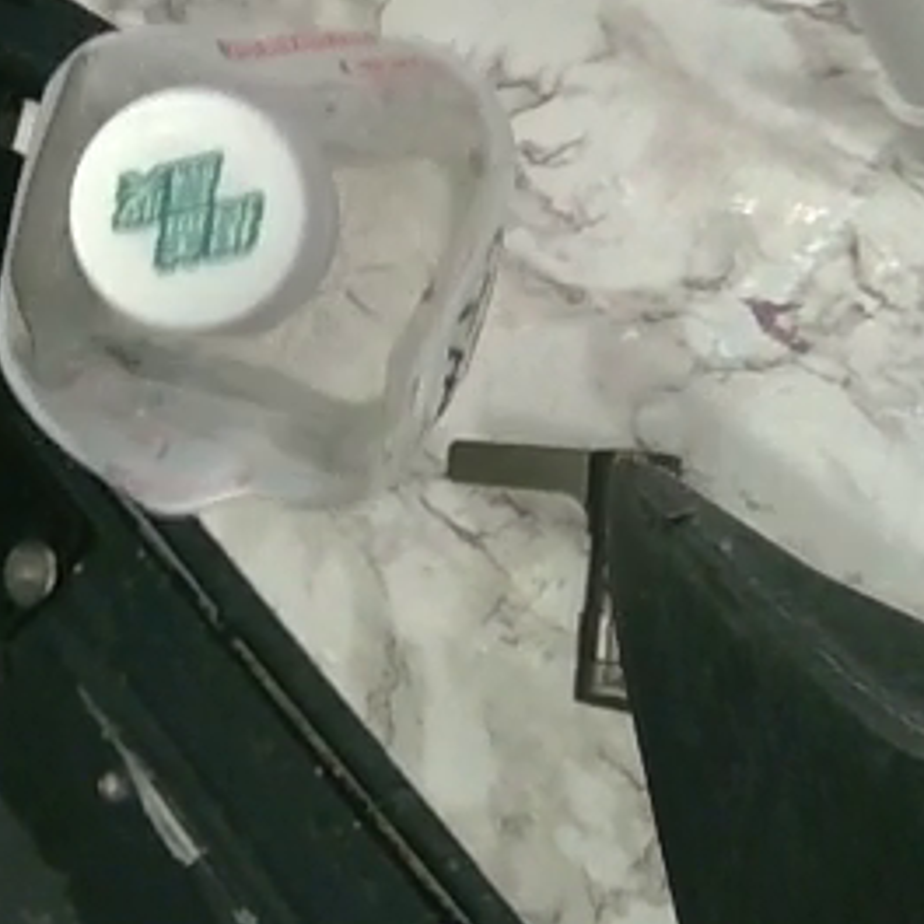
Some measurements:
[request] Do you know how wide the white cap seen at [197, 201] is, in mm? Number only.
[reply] 31
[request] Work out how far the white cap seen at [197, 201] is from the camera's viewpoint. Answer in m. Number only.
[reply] 0.159
